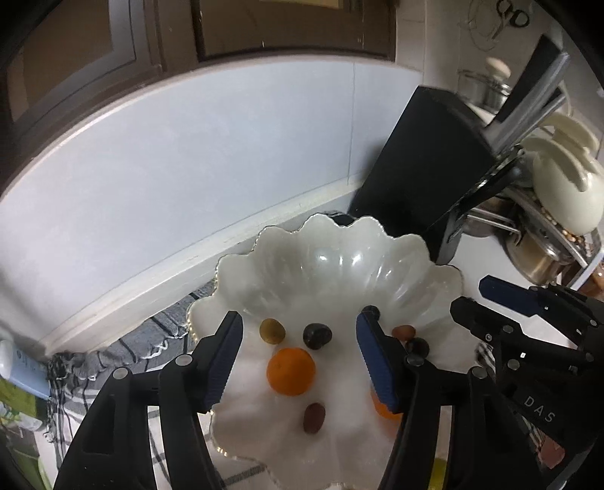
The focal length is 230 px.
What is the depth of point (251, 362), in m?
0.217
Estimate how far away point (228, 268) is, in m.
0.234
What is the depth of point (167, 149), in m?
0.178
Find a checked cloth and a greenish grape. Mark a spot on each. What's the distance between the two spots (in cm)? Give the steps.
Checked cloth: pixel (125, 351), depth ≈ 22.2 cm
Greenish grape: pixel (272, 331), depth ≈ 22.6 cm
Difference in the image plane ≈ 20.7 cm
Depth difference = 22.6 - 22.2 = 0.4 cm
Total distance = √(difference in the image plane² + depth difference²) = √(20.7² + 0.4²) = 20.7 cm
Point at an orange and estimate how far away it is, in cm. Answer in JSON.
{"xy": [291, 371], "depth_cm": 18.2}
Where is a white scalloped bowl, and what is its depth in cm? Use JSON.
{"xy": [332, 264], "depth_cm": 27.8}
